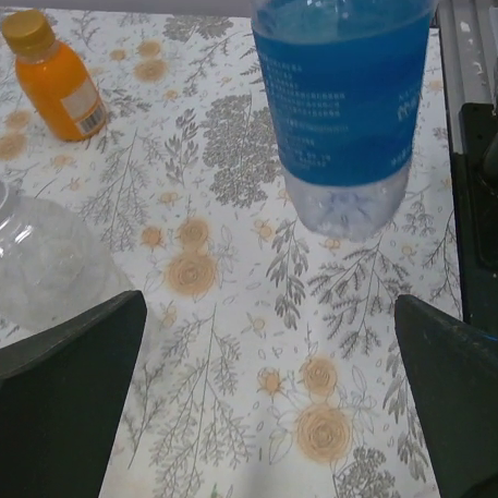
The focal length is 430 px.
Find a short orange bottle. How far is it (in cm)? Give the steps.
Pixel: (55, 79)
Edges: (24, 91), (80, 57)
Span in pixels = √((80 - 24)² + (91 - 57)²) = 66 px
Physical span ≈ 6.2 cm
Distance = focal length · physical span / span in pixels = 430 · 6.2 / 66 = 40.4 cm
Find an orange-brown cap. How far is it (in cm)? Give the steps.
Pixel: (27, 32)
Edges: (17, 12), (37, 52)
Span in pixels = √((37 - 17)² + (52 - 12)²) = 45 px
Physical span ≈ 3.8 cm
Distance = focal length · physical span / span in pixels = 430 · 3.8 / 45 = 36.3 cm
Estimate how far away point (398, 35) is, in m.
0.136
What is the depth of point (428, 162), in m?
0.431
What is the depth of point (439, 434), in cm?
11.6
